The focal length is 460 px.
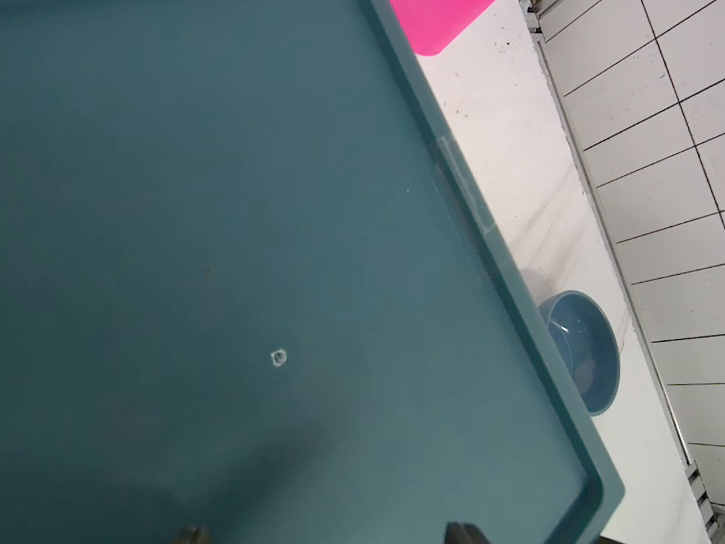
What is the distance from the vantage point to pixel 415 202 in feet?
0.537

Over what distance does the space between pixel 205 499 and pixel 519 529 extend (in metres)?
0.101

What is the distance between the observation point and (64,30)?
0.115m

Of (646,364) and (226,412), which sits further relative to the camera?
(646,364)

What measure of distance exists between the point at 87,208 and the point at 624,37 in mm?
700

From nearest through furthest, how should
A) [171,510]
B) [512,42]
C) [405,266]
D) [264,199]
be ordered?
[171,510] → [264,199] → [405,266] → [512,42]

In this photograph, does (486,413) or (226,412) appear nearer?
(226,412)

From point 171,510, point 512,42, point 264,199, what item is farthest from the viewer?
point 512,42

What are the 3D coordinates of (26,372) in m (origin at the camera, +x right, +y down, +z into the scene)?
(-0.074, 0.021, 0.093)

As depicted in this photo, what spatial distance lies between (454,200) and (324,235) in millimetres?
55

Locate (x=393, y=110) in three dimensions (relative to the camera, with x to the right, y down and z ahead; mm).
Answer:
(10, -54, 169)

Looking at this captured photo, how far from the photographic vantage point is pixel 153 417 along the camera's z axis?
0.105 metres

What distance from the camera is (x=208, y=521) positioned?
0.347ft

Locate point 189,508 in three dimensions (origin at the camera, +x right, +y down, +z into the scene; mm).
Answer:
(-42, 53, 104)

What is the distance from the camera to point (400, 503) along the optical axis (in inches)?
5.22

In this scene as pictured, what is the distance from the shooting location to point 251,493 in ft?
0.369

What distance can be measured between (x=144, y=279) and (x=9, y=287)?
29mm

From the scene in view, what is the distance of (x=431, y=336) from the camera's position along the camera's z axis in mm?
152

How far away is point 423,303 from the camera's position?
0.505 feet

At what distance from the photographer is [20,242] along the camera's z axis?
9.7cm

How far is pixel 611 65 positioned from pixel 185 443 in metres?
0.707

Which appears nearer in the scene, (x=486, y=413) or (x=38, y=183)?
(x=38, y=183)
